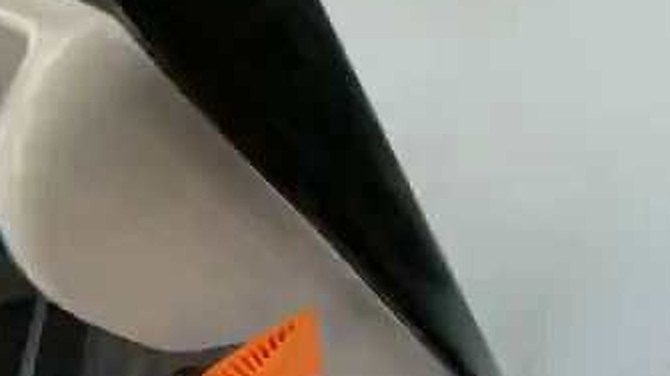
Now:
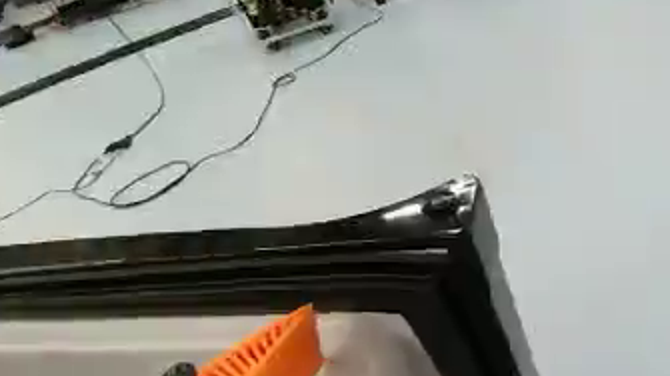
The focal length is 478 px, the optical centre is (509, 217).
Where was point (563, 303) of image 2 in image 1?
[566, 128]
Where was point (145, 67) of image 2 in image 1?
out of view
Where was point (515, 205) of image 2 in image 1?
[547, 17]
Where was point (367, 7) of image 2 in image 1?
out of view
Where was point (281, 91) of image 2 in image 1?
out of view
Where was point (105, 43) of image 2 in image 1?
out of view
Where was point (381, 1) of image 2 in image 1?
out of view
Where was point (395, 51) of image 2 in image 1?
out of view
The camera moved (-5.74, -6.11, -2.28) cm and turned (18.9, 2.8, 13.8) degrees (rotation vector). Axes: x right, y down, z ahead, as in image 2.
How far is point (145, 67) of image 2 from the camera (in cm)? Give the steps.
Match in image 1: out of view, so can't triangulate
Estimated depth: about 314.2 cm
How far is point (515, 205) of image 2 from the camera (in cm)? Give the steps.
Match in image 1: (547, 17)
Lens distortion: small
Corrected for the turn = (547, 17) rotated by (-18.9, -2.8, -13.8) degrees = (495, 184)
Parallax in y = 184 - 205 = -21 px
Pixels from centre = 184 - 217 = -33 px
Depth = (focal length * move down - pixels from centre * move ahead) / parallax = (478 * (-6.11) - (-33) * (-2.28)) / (-21) = (-2920.58 - 75.24) / (-21) = -2995.82 / (-21) = 142.7 cm
